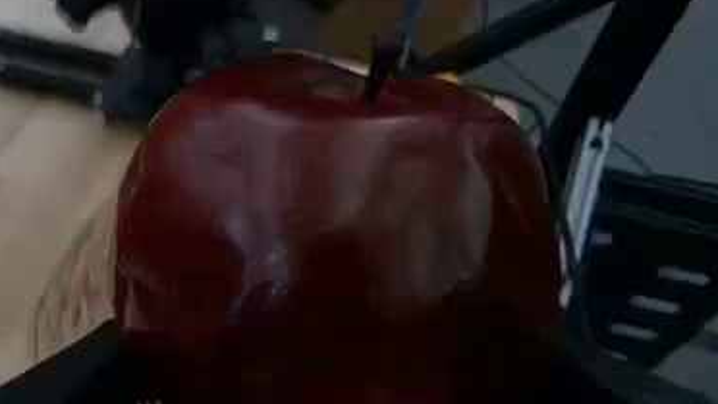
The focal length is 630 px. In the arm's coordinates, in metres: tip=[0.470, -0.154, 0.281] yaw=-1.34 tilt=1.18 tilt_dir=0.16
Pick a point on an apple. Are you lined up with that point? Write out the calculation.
Apple: pixel (334, 288)
Spot straight below the gripper: (334, 356)
Offset right in the image ≈ -0.008 m
Offset up in the image ≈ -0.013 m (measured parallel to the ground, though from here the point appears above the landing spot)
Image right, in the arm's axes = (cos(yaw), sin(yaw)) = (cos(-1.34), sin(-1.34)) = (0.229, -0.973)
Image up, in the arm's axes = (-sin(yaw), cos(yaw)) = (0.973, 0.229)
Move = offset right · image right + offset up · image up = -0.008 · (0.229, -0.973) + (-0.013) · (0.973, 0.229) = (-0.014, 0.005) m
Target = tip + move = (0.470, -0.154) + (-0.014, 0.005) = (0.456, -0.149) m
Distance to move = √((-0.014)² + 0.005²) = 0.015 m
Lined up (within 0.02 m)? 0.015 < 0.02, so yes
